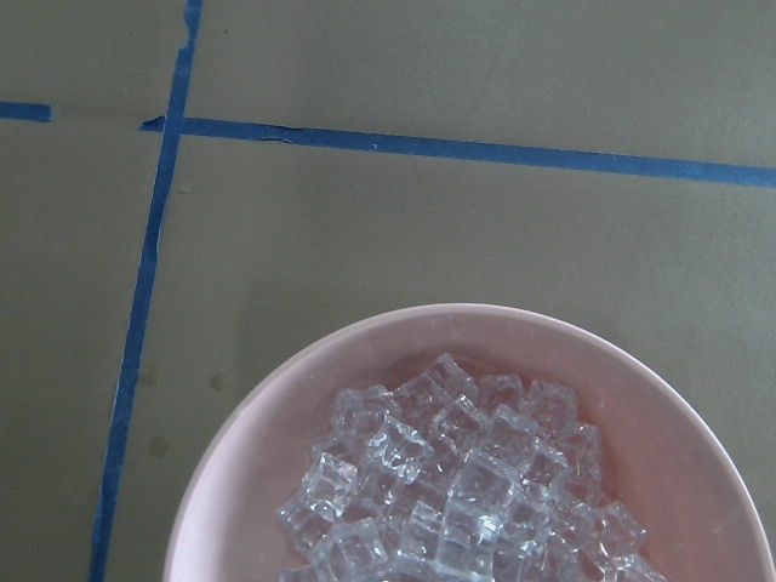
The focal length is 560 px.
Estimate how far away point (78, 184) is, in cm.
31.3
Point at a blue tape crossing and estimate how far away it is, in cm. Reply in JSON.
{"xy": [178, 91], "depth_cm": 31.7}
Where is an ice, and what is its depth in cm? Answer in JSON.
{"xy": [330, 481], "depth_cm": 24.0}
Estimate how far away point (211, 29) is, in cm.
32.1
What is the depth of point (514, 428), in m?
0.243
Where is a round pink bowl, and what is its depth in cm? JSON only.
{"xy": [667, 466], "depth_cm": 21.4}
